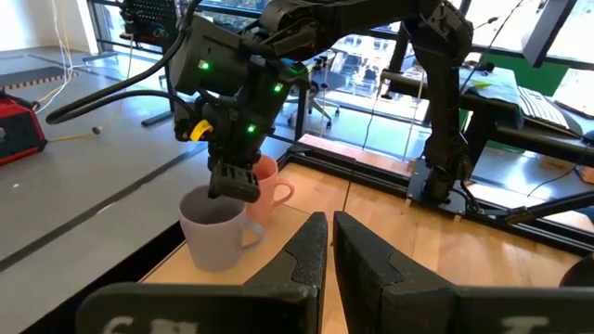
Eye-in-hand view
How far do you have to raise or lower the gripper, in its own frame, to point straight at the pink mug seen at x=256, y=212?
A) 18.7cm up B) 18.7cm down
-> B)
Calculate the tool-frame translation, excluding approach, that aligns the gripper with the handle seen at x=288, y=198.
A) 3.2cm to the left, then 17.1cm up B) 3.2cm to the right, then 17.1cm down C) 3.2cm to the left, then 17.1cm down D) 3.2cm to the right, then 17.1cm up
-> C)
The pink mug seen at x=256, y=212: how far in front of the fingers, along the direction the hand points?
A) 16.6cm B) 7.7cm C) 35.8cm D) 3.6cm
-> C)
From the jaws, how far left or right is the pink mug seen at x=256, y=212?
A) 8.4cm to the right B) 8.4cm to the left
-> B)
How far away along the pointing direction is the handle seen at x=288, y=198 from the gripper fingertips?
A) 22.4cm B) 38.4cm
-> B)
